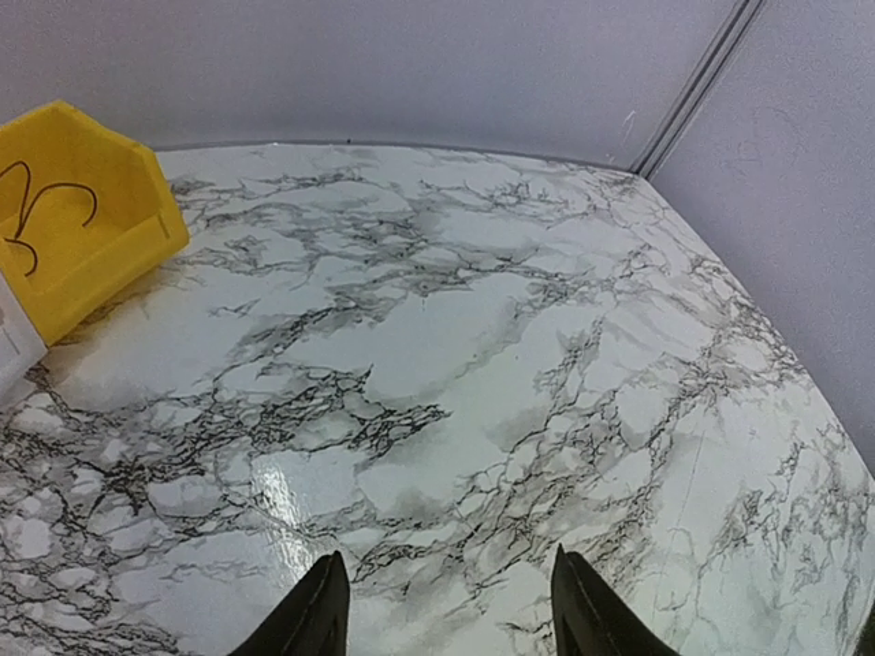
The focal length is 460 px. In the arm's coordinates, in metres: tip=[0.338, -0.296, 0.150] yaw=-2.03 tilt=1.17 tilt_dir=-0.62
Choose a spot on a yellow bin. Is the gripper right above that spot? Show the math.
Yellow bin: at (74, 252)
Going straight down, the gripper lands at: (354, 625)
Error right in the image ≈ -0.239 m
Error up in the image ≈ 0.196 m
Image right, in the arm's axes = (cos(yaw), sin(yaw)) = (cos(-2.03), sin(-2.03)) = (-0.443, -0.896)
Image up, in the arm's axes = (-sin(yaw), cos(yaw)) = (0.896, -0.443)
Move = error right × image right + error up × image up = -0.239 × (-0.443, -0.896) + 0.196 × (0.896, -0.443) = (0.281, 0.127) m
Target = tip + move = (0.338, -0.296) + (0.281, 0.127) = (0.619, -0.169) m
Distance to move = √(0.281² + 0.127²) = 0.308 m
Lined up (within 0.02 m)? 0.308 ≥ 0.02, so no
